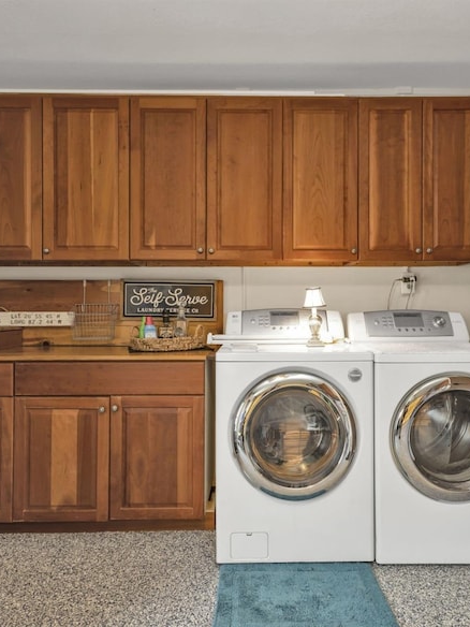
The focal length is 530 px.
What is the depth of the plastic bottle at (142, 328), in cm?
297.9
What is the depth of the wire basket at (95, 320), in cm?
310.2
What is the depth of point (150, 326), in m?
2.94
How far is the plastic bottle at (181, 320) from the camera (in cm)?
302.5
